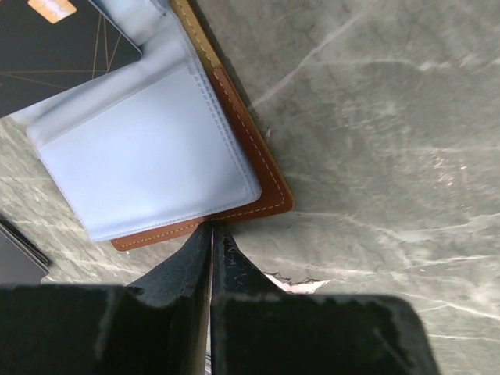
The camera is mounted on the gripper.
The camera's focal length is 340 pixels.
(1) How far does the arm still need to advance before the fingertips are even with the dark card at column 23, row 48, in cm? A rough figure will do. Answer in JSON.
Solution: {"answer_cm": 2}
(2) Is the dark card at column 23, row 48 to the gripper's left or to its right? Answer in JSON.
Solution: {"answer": "left"}
